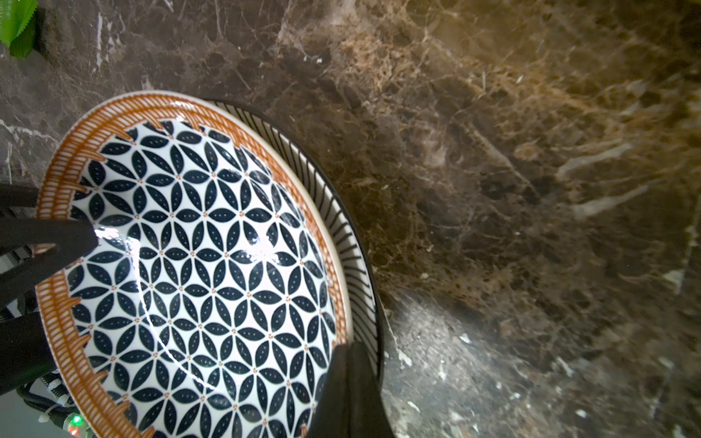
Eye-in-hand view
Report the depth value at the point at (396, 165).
12.4 centimetres.

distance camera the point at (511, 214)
10.8 centimetres.

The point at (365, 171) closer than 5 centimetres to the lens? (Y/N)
N.

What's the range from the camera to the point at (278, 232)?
13.5 centimetres.

